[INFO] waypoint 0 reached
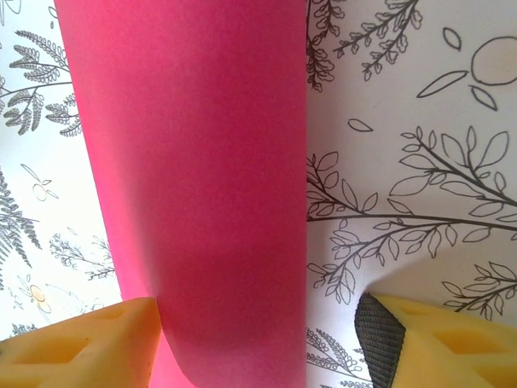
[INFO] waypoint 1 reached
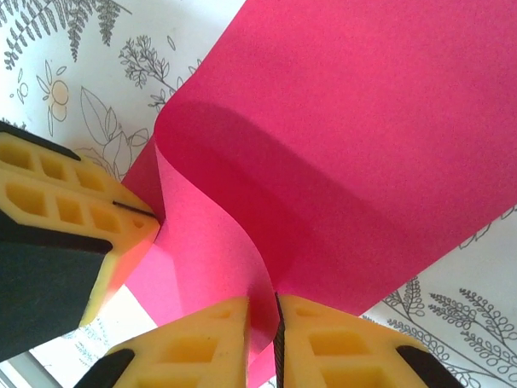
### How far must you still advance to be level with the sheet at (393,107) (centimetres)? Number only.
2.3

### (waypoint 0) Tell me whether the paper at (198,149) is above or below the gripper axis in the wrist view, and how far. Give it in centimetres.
up by 4.8

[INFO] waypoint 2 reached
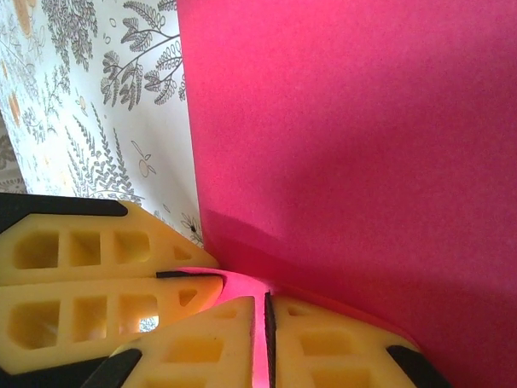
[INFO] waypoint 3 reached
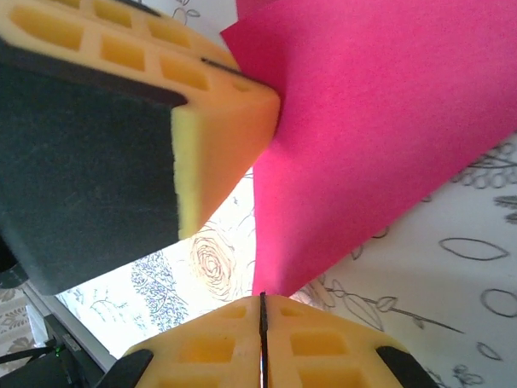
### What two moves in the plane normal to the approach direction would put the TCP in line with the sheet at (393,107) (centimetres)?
right by 2.6, then up by 5.7

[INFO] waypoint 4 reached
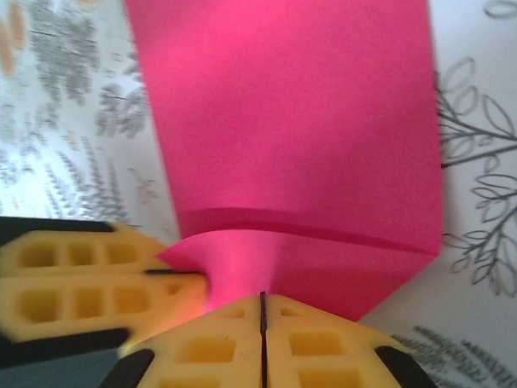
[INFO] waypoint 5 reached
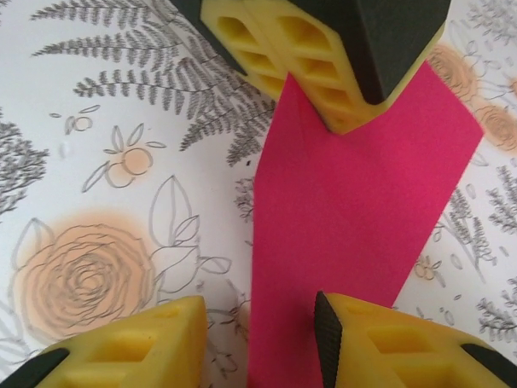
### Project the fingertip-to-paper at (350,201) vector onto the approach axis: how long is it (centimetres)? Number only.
4.1

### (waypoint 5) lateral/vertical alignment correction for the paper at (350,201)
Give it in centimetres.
right by 3.3, then up by 1.2

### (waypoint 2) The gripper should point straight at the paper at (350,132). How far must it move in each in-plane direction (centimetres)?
right by 1.6, then up by 5.4

